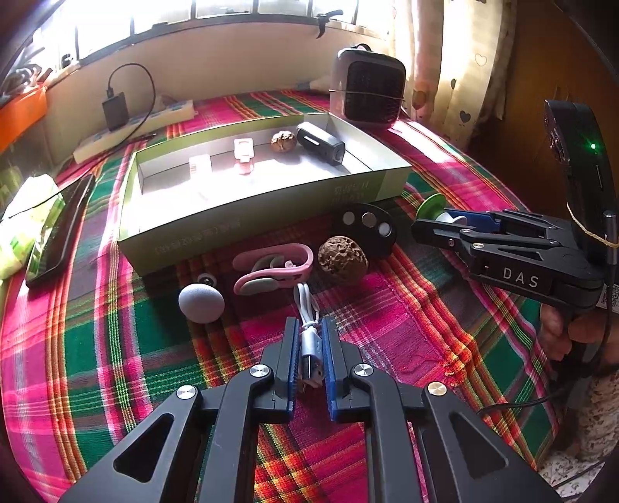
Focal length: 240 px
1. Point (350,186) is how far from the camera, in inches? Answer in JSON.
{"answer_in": 6.9}
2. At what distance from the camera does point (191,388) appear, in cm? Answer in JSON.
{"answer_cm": 6.3}
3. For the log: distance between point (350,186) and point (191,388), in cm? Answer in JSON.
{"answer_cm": 16.5}
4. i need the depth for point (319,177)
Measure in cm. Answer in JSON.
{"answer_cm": 22.3}
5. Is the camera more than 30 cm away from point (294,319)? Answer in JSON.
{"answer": false}
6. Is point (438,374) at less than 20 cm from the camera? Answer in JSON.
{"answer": true}
